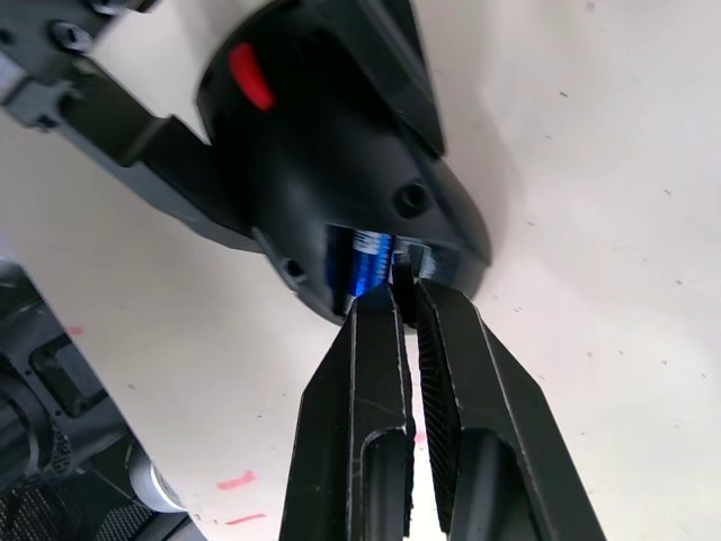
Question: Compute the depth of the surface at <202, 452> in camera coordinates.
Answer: 19.2cm

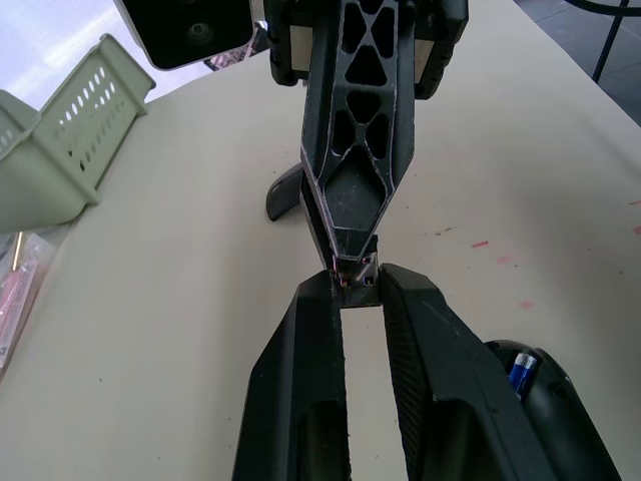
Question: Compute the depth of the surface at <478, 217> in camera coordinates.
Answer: 28.8cm

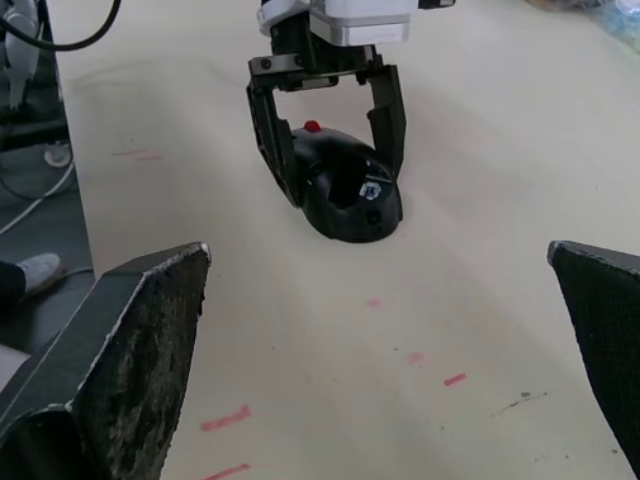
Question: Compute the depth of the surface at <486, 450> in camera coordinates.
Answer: 19.4cm

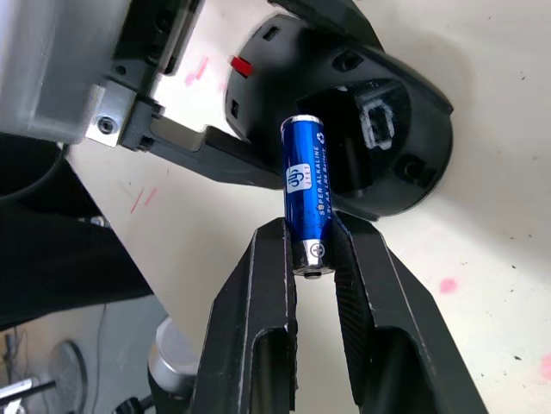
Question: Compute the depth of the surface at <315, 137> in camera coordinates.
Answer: 10.8cm

